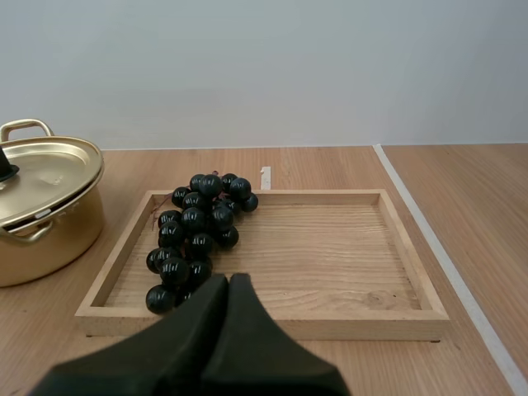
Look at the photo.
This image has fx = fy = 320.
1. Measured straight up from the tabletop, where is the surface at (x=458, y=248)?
0.0 inches
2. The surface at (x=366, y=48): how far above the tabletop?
5.3 inches
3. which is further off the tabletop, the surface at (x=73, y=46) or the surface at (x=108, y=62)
the surface at (x=73, y=46)
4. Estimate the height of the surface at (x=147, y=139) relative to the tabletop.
0.7 inches
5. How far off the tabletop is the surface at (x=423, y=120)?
1.5 inches
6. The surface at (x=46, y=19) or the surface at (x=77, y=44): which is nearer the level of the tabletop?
the surface at (x=77, y=44)
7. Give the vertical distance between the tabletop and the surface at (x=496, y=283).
0.0 inches
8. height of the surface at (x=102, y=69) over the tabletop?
4.7 inches
